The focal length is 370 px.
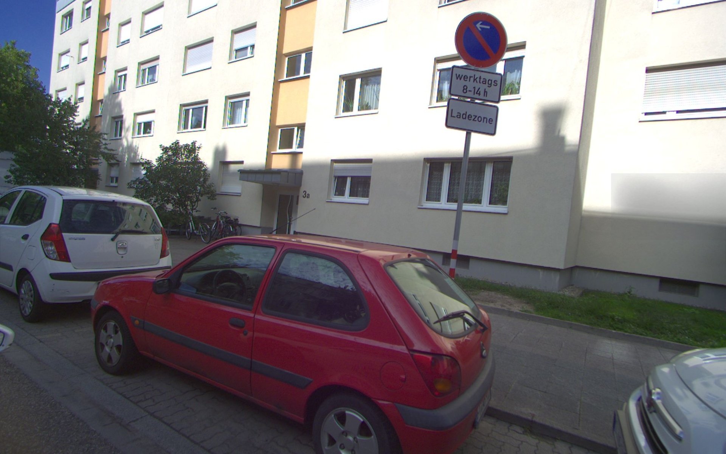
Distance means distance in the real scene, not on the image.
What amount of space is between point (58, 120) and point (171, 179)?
10.9 metres

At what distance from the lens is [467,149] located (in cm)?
411

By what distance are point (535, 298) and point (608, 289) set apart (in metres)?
4.00

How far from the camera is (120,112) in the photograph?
880 inches

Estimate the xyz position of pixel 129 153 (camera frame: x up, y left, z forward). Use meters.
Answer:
(4.65, 13.58, 21.52)

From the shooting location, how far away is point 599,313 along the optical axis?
665 cm

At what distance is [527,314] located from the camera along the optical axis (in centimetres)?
668

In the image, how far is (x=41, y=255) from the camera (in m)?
4.13

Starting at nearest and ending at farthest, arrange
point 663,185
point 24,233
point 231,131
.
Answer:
point 24,233 → point 663,185 → point 231,131

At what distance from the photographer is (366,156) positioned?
11882 mm

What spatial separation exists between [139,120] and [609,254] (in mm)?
23510

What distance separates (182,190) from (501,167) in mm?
11543

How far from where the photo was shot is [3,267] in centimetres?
459

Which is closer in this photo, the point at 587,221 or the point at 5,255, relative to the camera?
the point at 5,255

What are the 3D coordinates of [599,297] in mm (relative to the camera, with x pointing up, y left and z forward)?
(-1305, -5298, 8399)

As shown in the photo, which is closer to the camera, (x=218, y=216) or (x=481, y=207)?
(x=481, y=207)

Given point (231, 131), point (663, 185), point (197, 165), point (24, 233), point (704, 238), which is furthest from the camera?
point (231, 131)

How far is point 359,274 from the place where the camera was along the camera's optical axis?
2315 mm

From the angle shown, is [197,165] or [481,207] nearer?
[481,207]

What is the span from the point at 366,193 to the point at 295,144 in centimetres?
393

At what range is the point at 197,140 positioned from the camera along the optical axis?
17534mm

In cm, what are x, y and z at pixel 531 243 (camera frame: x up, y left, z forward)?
(-14, -404, 902)

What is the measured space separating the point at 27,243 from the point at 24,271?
352 mm
